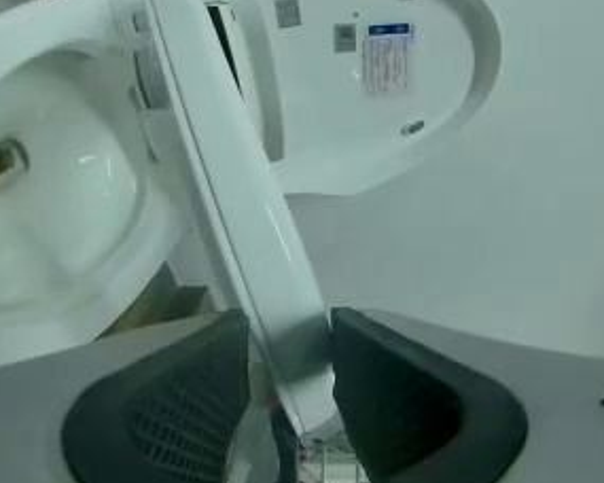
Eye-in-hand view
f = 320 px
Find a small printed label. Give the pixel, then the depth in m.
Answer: (388, 62), 0.506 meters
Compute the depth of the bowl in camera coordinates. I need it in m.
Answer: 0.406
